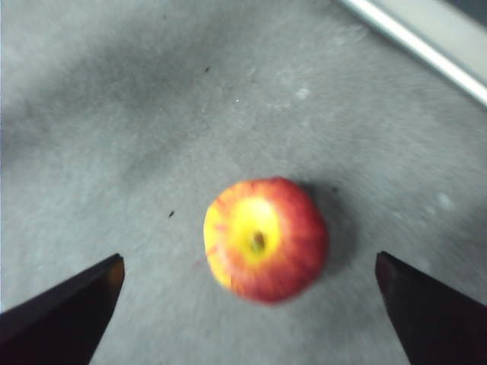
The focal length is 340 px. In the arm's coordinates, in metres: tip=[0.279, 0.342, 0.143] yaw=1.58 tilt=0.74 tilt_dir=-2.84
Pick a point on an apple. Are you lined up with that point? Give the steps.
Apple: at (266, 232)
Where the gripper would land if it went straight down: (278, 273)
Gap right in the image ≈ -0.006 m
Gap up in the image ≈ 0.020 m
Image right, in the arm's axes = (cos(yaw), sin(yaw)) = (cos(1.58), sin(1.58)) = (-0.009, 1.000)
Image up, in the arm's axes = (-sin(yaw), cos(yaw)) = (-1.000, -0.009)
Move = gap right · image right + gap up · image up = -0.006 · (-0.009, 1.000) + 0.020 · (-1.000, -0.009) = (-0.020, -0.006) m
Goal = tip + move = (0.279, 0.342) + (-0.020, -0.006) = (0.259, 0.336) m
Length of the move = √((-0.020)² + (-0.006)²) = 0.021 m
Lined up (within 0.02 m)? 0.021 ≥ 0.02, so no
